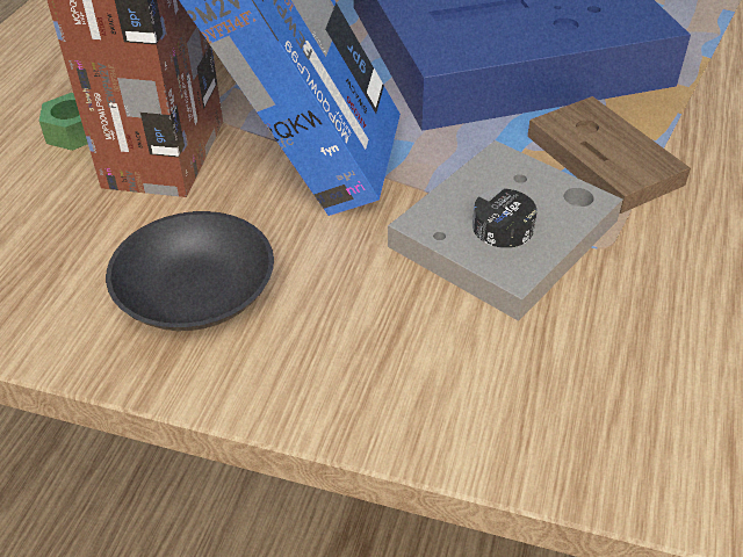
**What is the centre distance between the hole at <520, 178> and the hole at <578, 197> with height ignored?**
4.0 centimetres

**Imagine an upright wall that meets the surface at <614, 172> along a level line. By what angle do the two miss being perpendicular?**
0°

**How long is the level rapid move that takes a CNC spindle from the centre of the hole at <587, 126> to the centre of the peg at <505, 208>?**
13.1 centimetres

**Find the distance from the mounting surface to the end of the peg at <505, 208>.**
1.5 centimetres

